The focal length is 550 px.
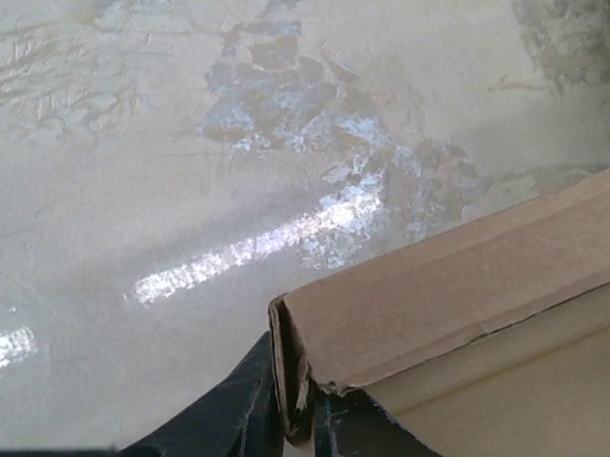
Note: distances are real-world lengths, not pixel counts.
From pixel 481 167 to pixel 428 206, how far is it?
0.153 ft

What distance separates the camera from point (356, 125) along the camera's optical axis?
314 mm

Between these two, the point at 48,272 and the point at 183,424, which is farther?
the point at 48,272

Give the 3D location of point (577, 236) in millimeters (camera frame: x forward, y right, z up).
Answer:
(106, 54, -1)

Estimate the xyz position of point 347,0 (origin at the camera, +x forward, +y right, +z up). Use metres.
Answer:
(0.333, 0.026, 0.137)

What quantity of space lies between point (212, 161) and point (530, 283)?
0.692 ft

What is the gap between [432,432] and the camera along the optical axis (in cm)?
16.8

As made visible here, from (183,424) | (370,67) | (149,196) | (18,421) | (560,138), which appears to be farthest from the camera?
(560,138)

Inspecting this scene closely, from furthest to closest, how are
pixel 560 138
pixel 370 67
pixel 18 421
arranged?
pixel 560 138 > pixel 370 67 > pixel 18 421

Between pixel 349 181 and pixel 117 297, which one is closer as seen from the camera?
pixel 117 297

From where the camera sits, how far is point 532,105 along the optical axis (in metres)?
0.351

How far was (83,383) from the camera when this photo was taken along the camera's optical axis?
0.245 meters

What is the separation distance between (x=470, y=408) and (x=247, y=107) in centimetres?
19.6

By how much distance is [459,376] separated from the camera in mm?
175

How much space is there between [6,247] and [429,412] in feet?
0.652

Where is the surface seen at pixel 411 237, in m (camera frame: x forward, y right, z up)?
(0.305, 0.060, -0.005)

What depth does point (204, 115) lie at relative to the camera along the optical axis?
0.291 m

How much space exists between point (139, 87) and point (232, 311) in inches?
4.89

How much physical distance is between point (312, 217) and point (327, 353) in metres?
0.198

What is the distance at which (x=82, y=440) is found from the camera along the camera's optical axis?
0.239 meters

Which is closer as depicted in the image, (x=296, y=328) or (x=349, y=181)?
(x=296, y=328)

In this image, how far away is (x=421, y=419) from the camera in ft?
0.557

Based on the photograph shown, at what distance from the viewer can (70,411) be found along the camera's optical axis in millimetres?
240
